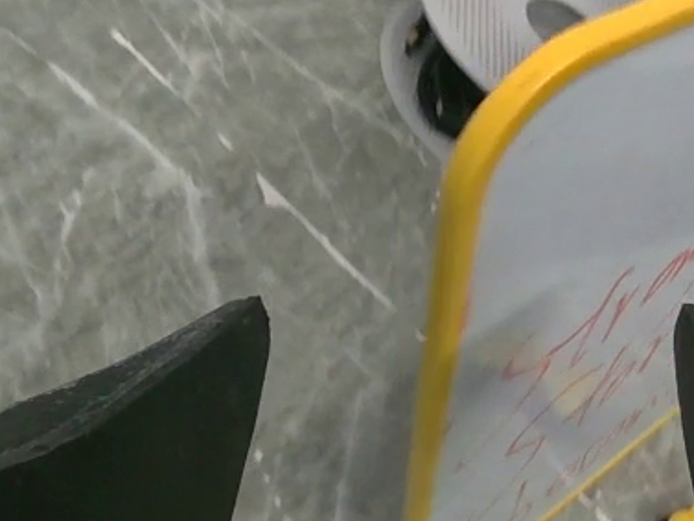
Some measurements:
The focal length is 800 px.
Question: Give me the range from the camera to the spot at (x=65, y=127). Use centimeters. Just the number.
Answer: 40.7

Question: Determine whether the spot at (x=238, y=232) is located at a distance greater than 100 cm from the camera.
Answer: no

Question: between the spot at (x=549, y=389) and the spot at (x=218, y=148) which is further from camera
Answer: spot at (x=218, y=148)

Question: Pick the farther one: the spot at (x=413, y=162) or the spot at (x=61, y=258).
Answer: spot at (x=413, y=162)

